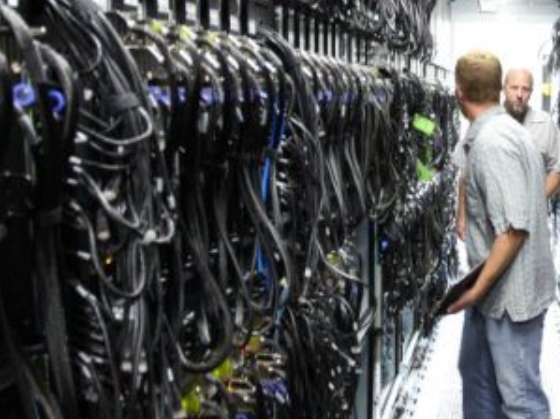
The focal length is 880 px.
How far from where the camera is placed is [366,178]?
4.22 metres

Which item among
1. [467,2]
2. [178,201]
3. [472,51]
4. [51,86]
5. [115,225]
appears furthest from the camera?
[467,2]

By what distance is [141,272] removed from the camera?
1.85 m

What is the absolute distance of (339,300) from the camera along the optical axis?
3.65 metres

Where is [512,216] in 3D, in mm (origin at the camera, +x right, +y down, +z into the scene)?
(997, 28, 3704)

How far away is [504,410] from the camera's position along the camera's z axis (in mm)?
4002

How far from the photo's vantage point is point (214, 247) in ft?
8.18

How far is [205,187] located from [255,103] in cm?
25

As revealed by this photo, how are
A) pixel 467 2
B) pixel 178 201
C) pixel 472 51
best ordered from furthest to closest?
pixel 467 2, pixel 472 51, pixel 178 201

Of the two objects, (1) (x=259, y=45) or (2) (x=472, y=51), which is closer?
(1) (x=259, y=45)

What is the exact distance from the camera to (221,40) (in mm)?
2375

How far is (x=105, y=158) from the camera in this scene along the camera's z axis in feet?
5.81

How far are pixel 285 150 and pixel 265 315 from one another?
59cm

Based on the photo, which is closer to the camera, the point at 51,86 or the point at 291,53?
the point at 51,86

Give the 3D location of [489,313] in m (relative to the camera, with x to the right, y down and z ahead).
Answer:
(0.96, 0.48, 3.96)

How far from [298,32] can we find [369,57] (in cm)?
200

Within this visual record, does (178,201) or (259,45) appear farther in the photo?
(259,45)

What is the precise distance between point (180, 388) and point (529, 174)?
213 centimetres

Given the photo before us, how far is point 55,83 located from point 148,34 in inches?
18.7

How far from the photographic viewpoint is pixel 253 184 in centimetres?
253

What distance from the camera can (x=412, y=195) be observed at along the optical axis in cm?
610

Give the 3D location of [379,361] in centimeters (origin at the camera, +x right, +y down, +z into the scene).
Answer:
(60, 92, 527)

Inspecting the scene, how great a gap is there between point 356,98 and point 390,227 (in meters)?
1.48
